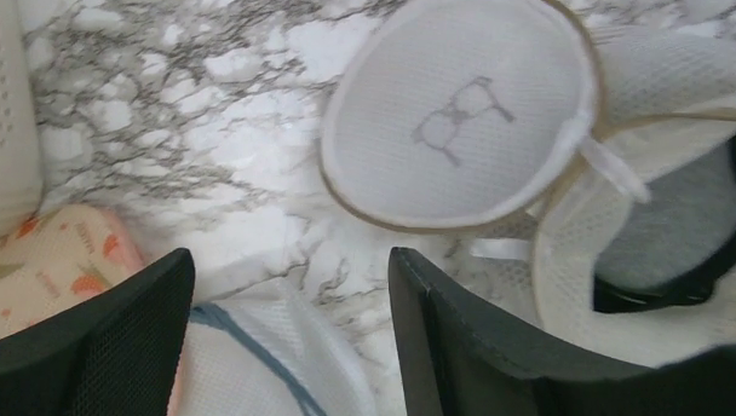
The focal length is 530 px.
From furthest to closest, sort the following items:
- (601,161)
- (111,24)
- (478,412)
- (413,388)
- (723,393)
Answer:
(111,24), (601,161), (413,388), (478,412), (723,393)

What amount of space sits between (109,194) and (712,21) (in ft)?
1.37

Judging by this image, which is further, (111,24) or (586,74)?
(111,24)

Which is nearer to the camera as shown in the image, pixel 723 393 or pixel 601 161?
pixel 723 393

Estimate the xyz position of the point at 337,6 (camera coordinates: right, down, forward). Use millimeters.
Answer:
(-21, -135, 346)

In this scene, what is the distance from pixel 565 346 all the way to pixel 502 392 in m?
0.03

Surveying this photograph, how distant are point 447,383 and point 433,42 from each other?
0.25 m

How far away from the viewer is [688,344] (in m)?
0.32

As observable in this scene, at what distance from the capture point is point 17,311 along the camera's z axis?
1.086ft

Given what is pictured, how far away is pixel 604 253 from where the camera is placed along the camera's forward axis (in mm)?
292

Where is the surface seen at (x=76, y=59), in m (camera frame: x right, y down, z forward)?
(-0.204, -0.104, 0.345)

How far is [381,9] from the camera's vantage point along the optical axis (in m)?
0.35

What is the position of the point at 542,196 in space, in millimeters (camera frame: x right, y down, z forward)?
(84, -6, 265)

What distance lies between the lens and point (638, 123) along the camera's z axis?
0.24 m

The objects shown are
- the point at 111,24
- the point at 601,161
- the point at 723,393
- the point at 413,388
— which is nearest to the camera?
the point at 723,393

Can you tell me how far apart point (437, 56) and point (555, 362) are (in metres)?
0.26

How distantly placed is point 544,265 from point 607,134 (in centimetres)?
6.9

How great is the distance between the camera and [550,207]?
10.36 inches

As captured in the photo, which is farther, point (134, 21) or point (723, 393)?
point (134, 21)

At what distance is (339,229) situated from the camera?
0.36 m

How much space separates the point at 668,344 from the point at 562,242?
0.349 feet

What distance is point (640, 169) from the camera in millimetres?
244

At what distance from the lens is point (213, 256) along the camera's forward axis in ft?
1.18
